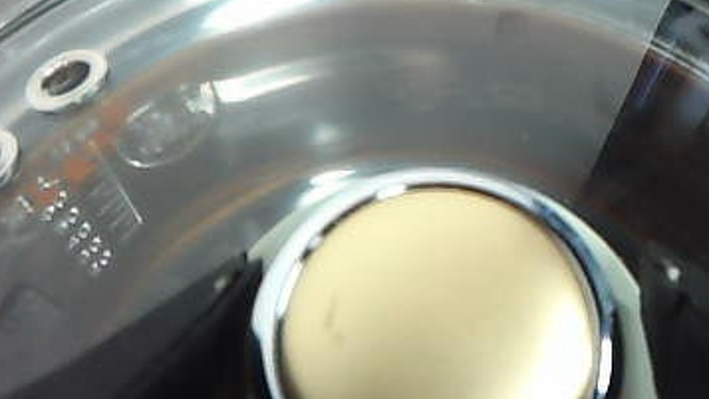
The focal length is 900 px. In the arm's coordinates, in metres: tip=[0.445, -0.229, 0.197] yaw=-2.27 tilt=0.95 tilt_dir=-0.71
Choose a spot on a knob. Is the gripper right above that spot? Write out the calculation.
Knob: at (447, 346)
Where the gripper would land: (448, 280)
Offset right in the image ≈ 0.000 m
Offset up in the image ≈ -0.014 m
Image right, in the arm's axes = (cos(yaw), sin(yaw)) = (cos(-2.27), sin(-2.27)) = (-0.644, -0.765)
Image up, in the arm's axes = (-sin(yaw), cos(yaw)) = (0.765, -0.644)
Move = offset right * image right + offset up * image up = 0.000 * (-0.644, -0.765) + (-0.014) * (0.765, -0.644) = (-0.011, 0.009) m
New position = tip + move = (0.445, -0.229) + (-0.011, 0.009) = (0.434, -0.220) m
Distance to move = sqrt((-0.011)^2 + 0.009^2) = 0.014 m
Lined up (within 0.02 m)? 0.014 < 0.02, so yes
